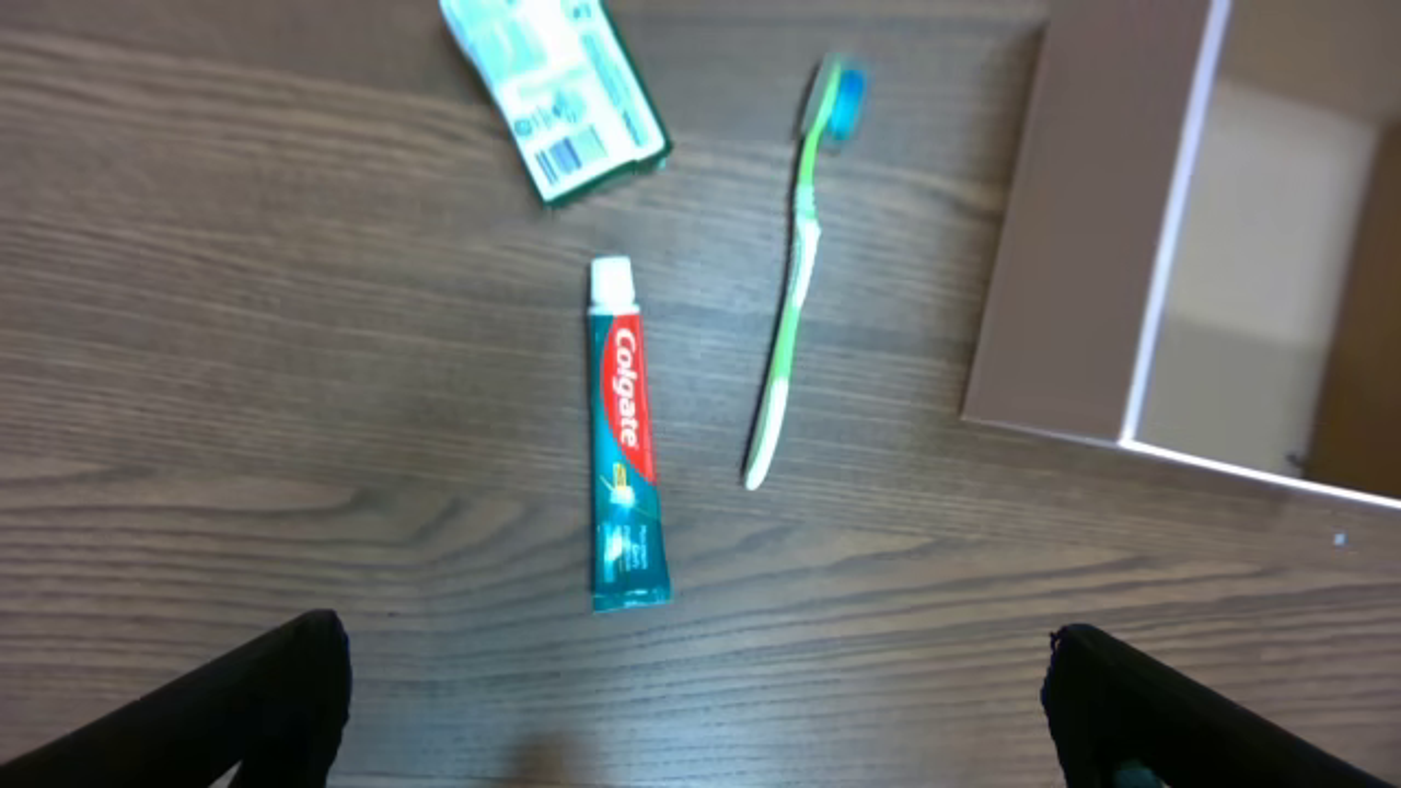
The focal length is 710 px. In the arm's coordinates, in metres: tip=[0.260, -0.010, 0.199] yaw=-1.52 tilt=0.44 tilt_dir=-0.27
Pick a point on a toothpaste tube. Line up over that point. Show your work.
Toothpaste tube: at (620, 438)
Where the gripper would land: (628, 458)
Offset right in the image ≈ -0.004 m
Offset up in the image ≈ 0.008 m
Image right, in the arm's axes = (cos(yaw), sin(yaw)) = (cos(-1.52), sin(-1.52)) = (0.051, -0.999)
Image up, in the arm's axes = (-sin(yaw), cos(yaw)) = (0.999, 0.051)
Move = offset right · image right + offset up · image up = -0.004 · (0.051, -0.999) + 0.008 · (0.999, 0.051) = (0.008, 0.004) m
Goal = tip + move = (0.260, -0.010) + (0.008, 0.004) = (0.268, -0.006) m
Distance to move = √(0.008² + 0.004²) = 0.009 m
Lined up before the move (within 0.02 m)? 0.009 < 0.02, so yes
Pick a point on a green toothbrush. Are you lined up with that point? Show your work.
Green toothbrush: at (793, 276)
Where the gripper would land: (628, 458)
Offset right in the image ≈ 0.070 m
Offset up in the image ≈ 0.077 m
Image right, in the arm's axes = (cos(yaw), sin(yaw)) = (cos(-1.52), sin(-1.52)) = (0.051, -0.999)
Image up, in the arm's axes = (-sin(yaw), cos(yaw)) = (0.999, 0.051)
Move = offset right · image right + offset up · image up = 0.070 · (0.051, -0.999) + 0.077 · (0.999, 0.051) = (0.080, -0.066) m
Goal = tip + move = (0.260, -0.010) + (0.080, -0.066) = (0.340, -0.076) m
Distance to move = √(0.080² + (-0.066)²) = 0.104 m
Lined up (within 0.02 m)? 0.104 ≥ 0.02, so no
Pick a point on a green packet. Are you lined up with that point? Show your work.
Green packet: at (554, 88)
Where the gripper would land: (628, 458)
Offset right in the image ≈ -0.030 m
Offset up in the image ≈ 0.142 m
Image right, in the arm's axes = (cos(yaw), sin(yaw)) = (cos(-1.52), sin(-1.52)) = (0.051, -0.999)
Image up, in the arm's axes = (-sin(yaw), cos(yaw)) = (0.999, 0.051)
Move = offset right · image right + offset up · image up = -0.030 · (0.051, -0.999) + 0.142 · (0.999, 0.051) = (0.140, 0.037) m
Goal = tip + move = (0.260, -0.010) + (0.140, 0.037) = (0.400, 0.027) m
Distance to move = √(0.140² + 0.037²) = 0.145 m
Lined up (within 0.02 m)? 0.145 ≥ 0.02, so no
